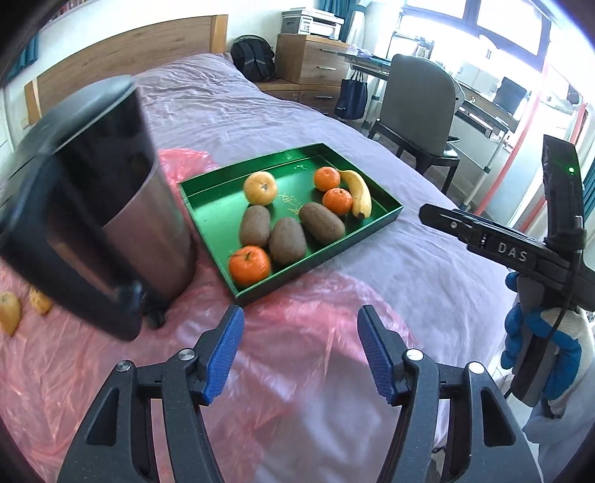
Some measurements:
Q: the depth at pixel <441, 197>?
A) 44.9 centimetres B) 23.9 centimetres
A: A) 44.9 centimetres
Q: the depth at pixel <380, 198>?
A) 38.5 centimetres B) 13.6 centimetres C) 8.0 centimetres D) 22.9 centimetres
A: A) 38.5 centimetres
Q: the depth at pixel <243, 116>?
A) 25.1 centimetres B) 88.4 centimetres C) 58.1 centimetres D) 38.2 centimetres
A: C) 58.1 centimetres
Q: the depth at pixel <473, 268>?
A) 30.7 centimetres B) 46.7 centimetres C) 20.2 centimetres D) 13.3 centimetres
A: A) 30.7 centimetres
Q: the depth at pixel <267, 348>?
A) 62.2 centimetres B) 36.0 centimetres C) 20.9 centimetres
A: C) 20.9 centimetres
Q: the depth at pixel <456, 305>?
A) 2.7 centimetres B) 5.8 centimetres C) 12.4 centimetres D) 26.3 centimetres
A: D) 26.3 centimetres
